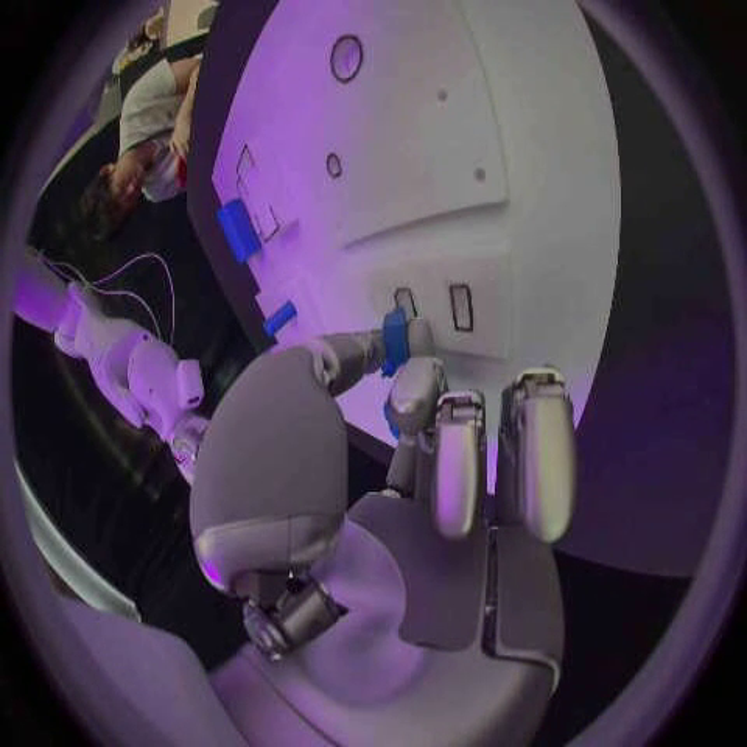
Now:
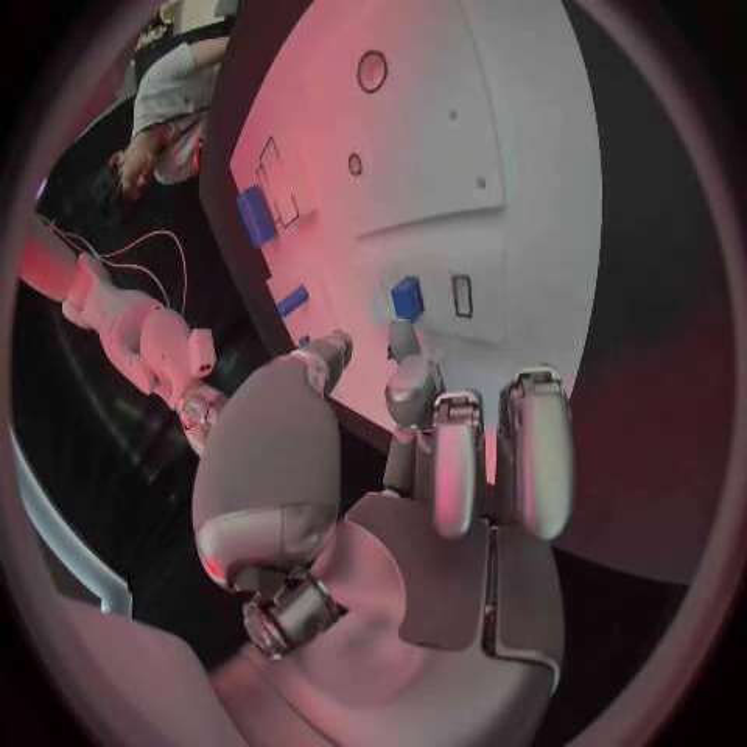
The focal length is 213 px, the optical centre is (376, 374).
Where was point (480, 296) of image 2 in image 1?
[481, 307]
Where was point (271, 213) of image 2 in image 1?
[254, 226]
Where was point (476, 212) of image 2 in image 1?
[476, 210]
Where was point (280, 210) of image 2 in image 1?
[261, 223]
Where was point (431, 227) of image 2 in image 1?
[424, 231]
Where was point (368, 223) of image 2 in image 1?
[352, 230]
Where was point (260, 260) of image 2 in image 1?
[248, 275]
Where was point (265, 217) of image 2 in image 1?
[248, 230]
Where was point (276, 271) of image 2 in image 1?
[263, 286]
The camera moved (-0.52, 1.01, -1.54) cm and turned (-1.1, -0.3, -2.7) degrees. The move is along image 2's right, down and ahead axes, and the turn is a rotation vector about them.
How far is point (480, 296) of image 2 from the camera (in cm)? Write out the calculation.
In image 1: (481, 307)
Lens distortion: too large to triangulate
Depth by eye ≈ 11.5 cm
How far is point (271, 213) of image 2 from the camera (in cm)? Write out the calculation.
In image 1: (254, 226)
Lens distortion: too large to triangulate
Depth by eye ≈ 20.5 cm
